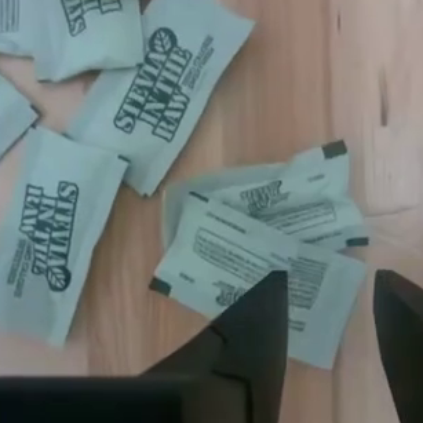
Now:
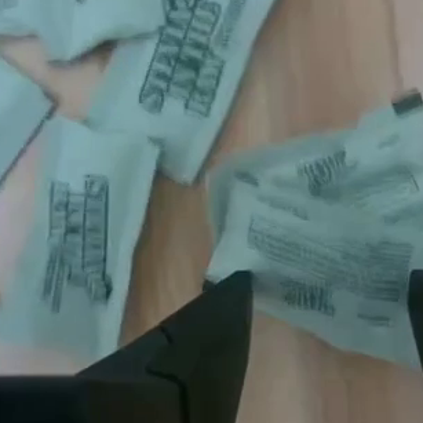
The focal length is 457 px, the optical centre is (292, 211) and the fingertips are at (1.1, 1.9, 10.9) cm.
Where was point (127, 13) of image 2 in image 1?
[112, 49]
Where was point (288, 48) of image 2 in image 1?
[243, 95]
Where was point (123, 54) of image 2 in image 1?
[104, 82]
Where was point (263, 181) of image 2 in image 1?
[212, 199]
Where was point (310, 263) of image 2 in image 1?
[243, 270]
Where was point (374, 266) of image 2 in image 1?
[295, 277]
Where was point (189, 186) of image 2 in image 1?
[148, 198]
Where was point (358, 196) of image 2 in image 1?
[288, 220]
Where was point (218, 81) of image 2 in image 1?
[182, 114]
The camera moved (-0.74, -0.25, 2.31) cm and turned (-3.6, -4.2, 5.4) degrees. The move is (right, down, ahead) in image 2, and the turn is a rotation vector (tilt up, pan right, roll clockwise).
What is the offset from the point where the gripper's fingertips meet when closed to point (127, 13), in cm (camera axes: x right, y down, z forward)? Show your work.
Same point in image 1: (112, 49)
Lens distortion: small
Corrected for the turn = (112, 49) rotated by (3.6, 4.2, -5.4) degrees = (130, 37)
Parallax in y = 37 - 13 = 24 px
Pixels from centre = 37 - 211 = -174 px
Depth = (focal length * move down - pixels from centre * move ahead) / parallax = (457 * (-0.25) - (-174) * 2.31) / 24 = (-114.25 - (-401.94)) / 24 = 287.69 / 24 = 12.0 cm
Right of the camera = (x - centre x) * depth / focal length = (127 - 292) * 12.0 / 457 = -4.3 cm
Down from the camera = (y - centre y) * depth / focal length = (13 - 211) * 12.0 / 457 = -5.2 cm
From the fingertips = (right, down, depth) - fingertips = (-4.3, -5.2, 12.0) - (1.1, 1.9, 10.9) = (-5.4, -7.1, 1.1) cm
Between the fingers? no
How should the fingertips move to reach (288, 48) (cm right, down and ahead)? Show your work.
Same point in image 1: (243, 95)
Lens distortion: small
Corrected for the turn = (243, 95) rotated by (3.6, 4.2, -5.4) degrees = (264, 68)
Parallax in x = 264 - 288 = -24 px
Pixels from centre = 264 - 292 = -28 px
Depth = (focal length * move right - pixels from centre * move ahead) / parallax = (457 * (-0.74) - (-28) * 2.31) / (-24) = (-338.18 - (-64.68)) / (-24) = -273.5 / (-24) = 11.4 cm
Right of the camera = (x - centre x) * depth / focal length = (288 - 292) * 11.4 / 457 = -0.1 cm
Down from the camera = (y - centre y) * depth / focal length = (48 - 211) * 11.4 / 457 = -4.1 cm
From the fingertips = (right, down, depth) - fingertips = (-0.1, -4.1, 11.4) - (1.1, 1.9, 10.9) = (-1.2, -6.0, 0.5) cm
Between the fingers? no
